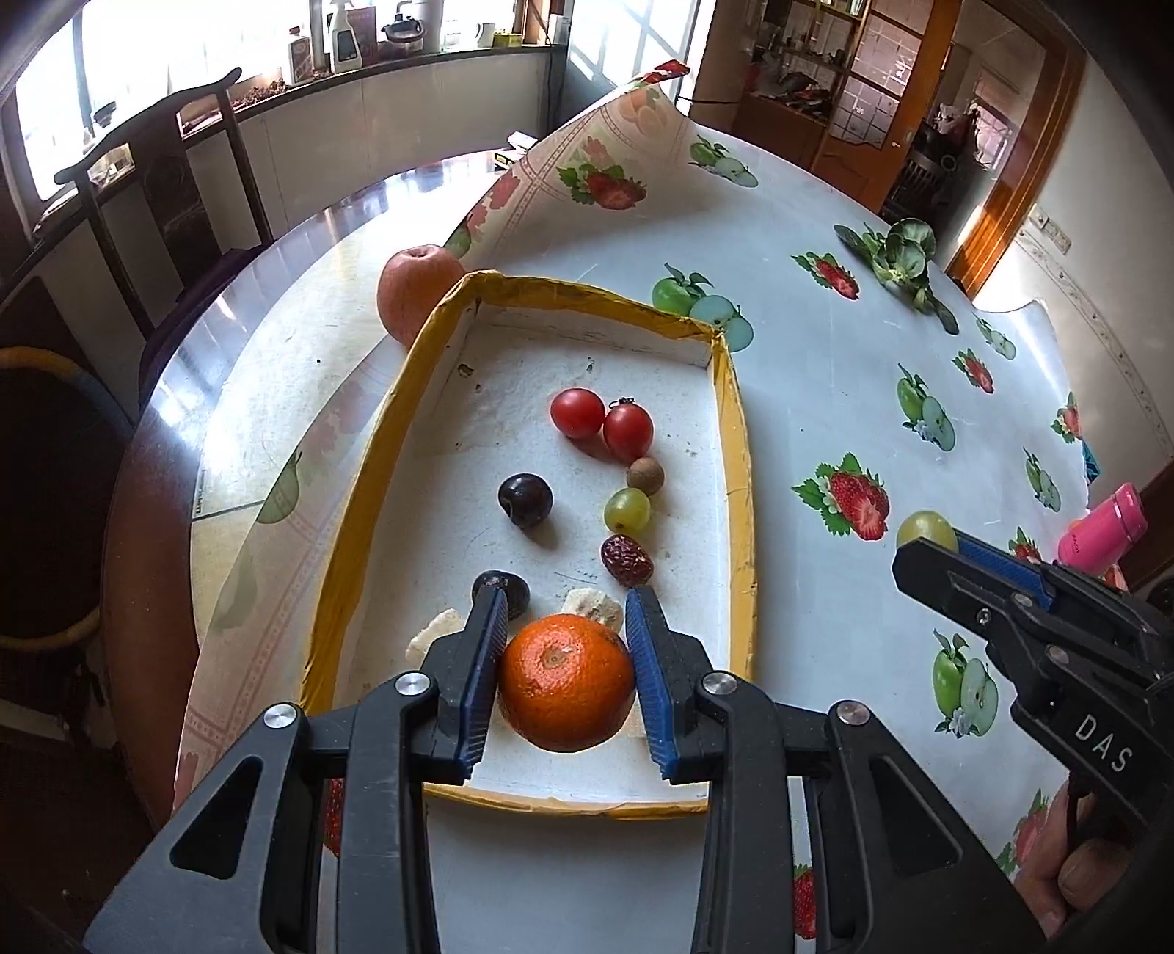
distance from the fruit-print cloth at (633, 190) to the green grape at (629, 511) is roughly 13.9 inches
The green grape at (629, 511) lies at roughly 9.2 inches from the camera.
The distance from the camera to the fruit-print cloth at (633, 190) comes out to 15.4 inches.
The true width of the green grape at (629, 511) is 1.0 inches.
